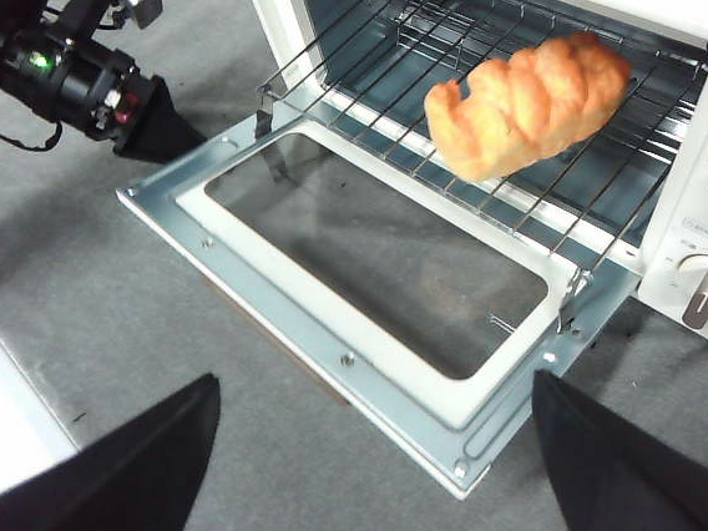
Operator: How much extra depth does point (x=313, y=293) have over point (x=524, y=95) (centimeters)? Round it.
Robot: Around 4 centimetres
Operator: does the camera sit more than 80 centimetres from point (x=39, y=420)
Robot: No
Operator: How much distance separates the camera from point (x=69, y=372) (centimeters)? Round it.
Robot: Around 40 centimetres
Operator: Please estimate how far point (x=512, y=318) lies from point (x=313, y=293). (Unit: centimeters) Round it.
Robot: Around 13 centimetres
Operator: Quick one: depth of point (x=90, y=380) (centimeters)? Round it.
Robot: Around 40 centimetres
